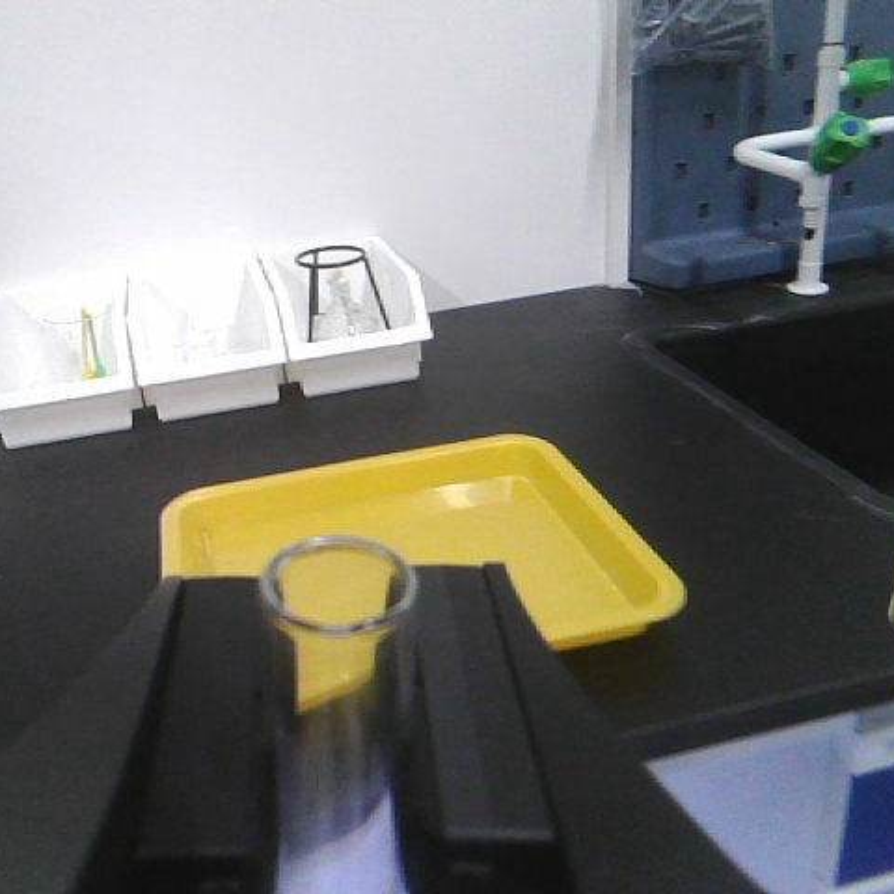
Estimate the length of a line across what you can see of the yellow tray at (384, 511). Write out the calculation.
Real size ≈ 34.2 cm
Edge pixels: (230, 483), (665, 564)
Size in the image = √((665 − 230)² + (564 − 483)²) = 442 px
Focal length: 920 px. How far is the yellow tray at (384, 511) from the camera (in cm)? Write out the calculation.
Distance = focal length × real size / size in the image = 920 × 34.2 / 442 = 71.2 cm
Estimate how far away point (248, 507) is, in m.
0.754
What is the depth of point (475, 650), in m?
0.101
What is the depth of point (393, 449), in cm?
85.9
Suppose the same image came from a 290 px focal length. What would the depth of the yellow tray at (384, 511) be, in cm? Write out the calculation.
Distance = focal length × real size / size in the image = 290 × 34.2 / 442 = 22.4 cm
